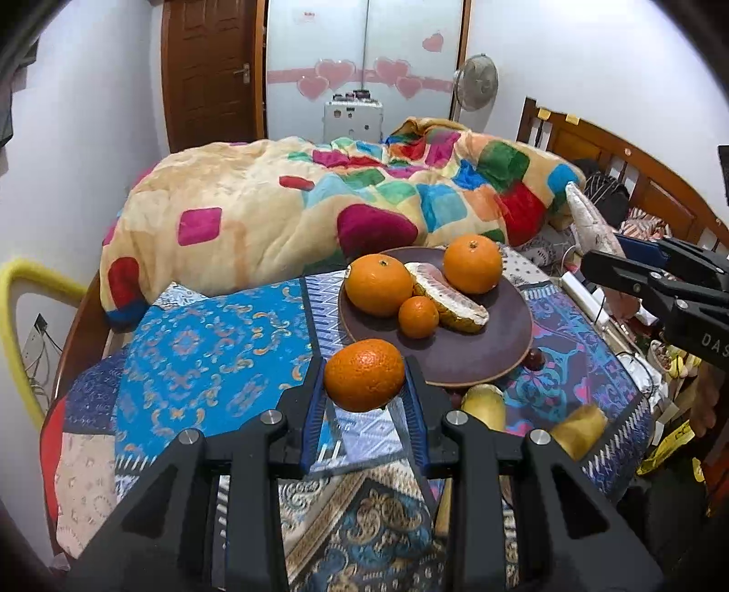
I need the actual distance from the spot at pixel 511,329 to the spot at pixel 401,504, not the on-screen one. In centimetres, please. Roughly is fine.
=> 19 cm.
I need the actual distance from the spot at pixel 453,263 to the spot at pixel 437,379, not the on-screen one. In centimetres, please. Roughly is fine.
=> 13 cm.
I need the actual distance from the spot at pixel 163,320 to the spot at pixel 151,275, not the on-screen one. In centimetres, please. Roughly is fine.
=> 29 cm.
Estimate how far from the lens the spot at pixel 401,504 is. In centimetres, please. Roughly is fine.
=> 14 cm.
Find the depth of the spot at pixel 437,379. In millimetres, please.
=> 200 mm.
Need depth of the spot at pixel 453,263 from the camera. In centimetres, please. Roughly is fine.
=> 28 cm.
